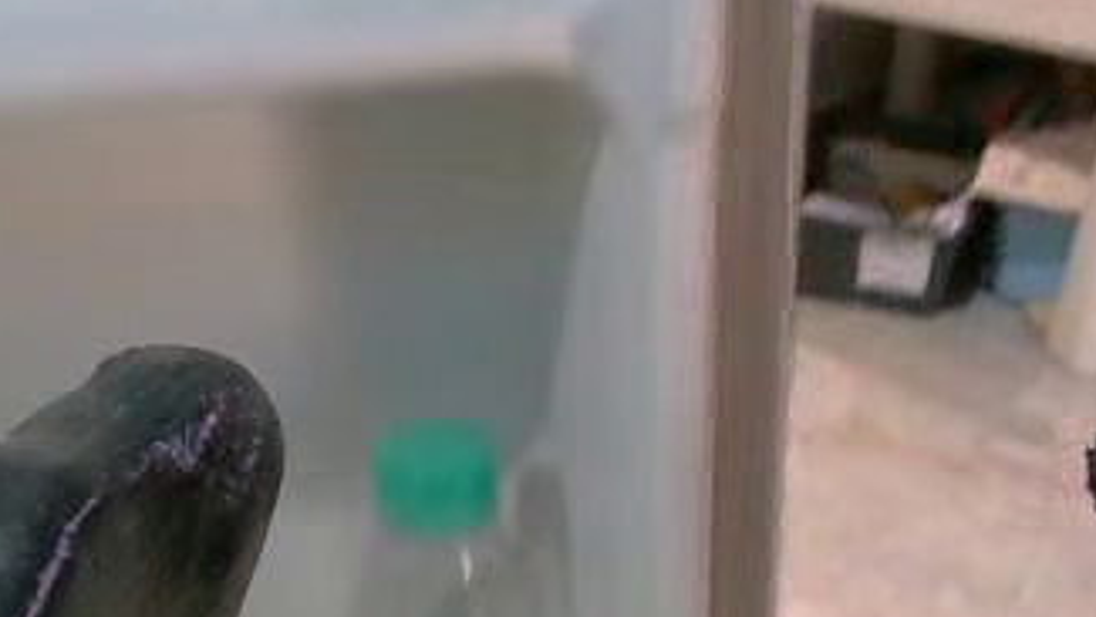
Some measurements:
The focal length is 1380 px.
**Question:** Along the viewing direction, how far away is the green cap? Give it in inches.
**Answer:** 13.2 inches

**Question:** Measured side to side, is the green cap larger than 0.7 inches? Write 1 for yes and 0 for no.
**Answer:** 1

